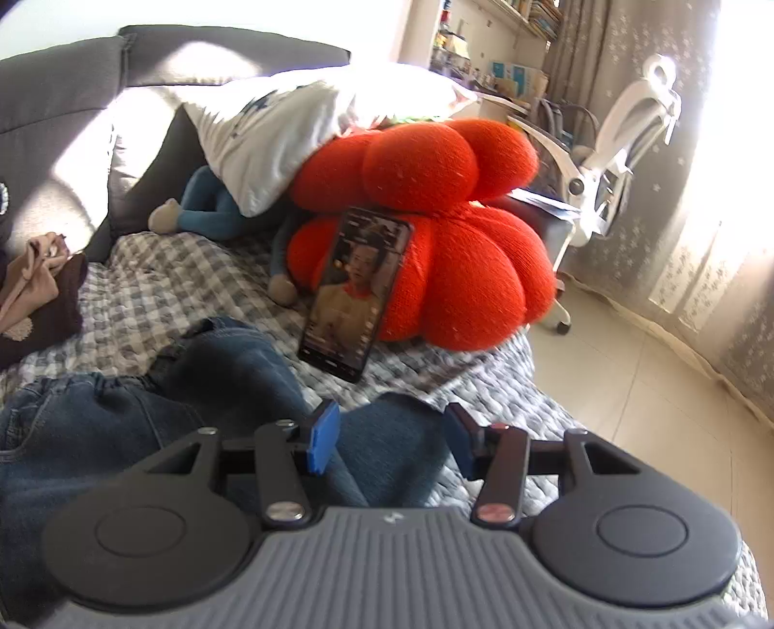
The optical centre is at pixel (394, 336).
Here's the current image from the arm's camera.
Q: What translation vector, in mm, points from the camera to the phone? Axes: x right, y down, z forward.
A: (-21, -71, 342)
